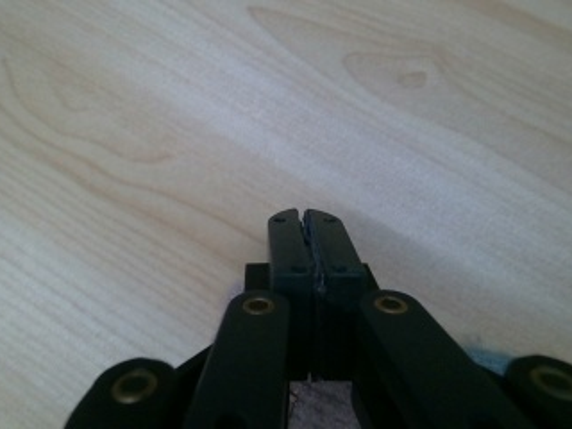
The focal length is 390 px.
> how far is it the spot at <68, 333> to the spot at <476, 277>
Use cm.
13 centimetres
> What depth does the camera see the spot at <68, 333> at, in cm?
12 centimetres
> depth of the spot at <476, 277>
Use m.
0.12 metres
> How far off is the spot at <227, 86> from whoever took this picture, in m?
0.13 metres
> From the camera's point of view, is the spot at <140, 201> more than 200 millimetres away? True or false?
False
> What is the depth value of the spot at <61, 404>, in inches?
5 inches
